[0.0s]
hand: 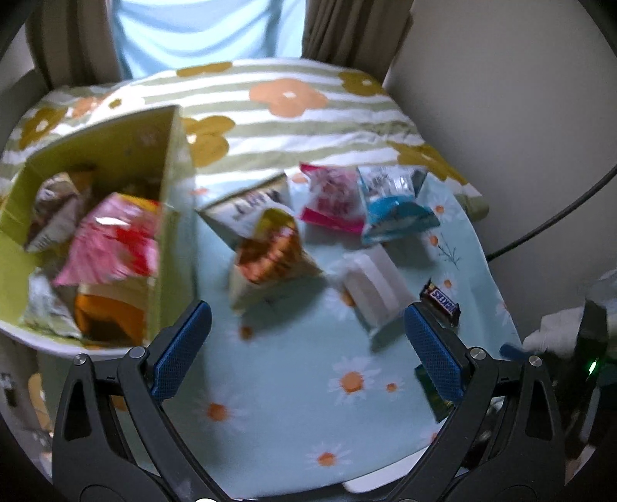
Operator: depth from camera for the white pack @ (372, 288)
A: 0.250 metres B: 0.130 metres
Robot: A
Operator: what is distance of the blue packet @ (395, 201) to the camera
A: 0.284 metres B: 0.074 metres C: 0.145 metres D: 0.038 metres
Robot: A
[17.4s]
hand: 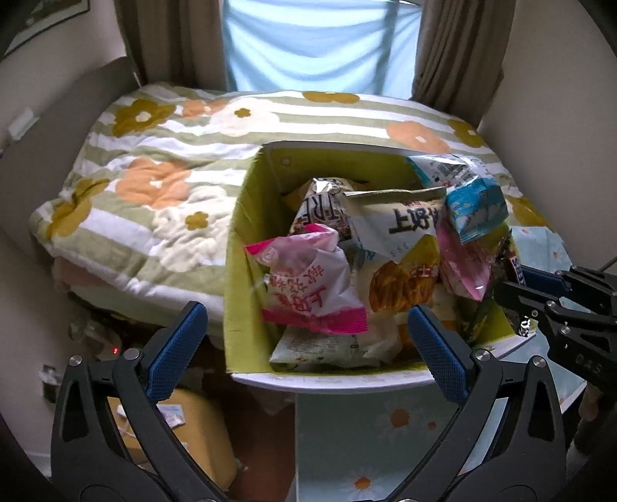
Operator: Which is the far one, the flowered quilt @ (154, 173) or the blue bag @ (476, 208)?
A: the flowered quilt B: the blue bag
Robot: A
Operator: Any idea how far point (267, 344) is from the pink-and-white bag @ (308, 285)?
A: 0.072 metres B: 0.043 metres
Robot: A
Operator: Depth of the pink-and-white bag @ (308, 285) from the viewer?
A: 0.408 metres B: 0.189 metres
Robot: B
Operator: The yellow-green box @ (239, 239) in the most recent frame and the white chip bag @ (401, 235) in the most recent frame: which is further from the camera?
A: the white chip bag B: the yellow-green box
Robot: B
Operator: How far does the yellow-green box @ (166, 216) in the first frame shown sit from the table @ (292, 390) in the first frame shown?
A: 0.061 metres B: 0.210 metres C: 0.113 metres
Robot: B
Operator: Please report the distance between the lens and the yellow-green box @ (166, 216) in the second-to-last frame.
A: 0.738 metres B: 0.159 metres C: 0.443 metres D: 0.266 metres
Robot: B
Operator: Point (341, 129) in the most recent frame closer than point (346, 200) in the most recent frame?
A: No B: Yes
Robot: A
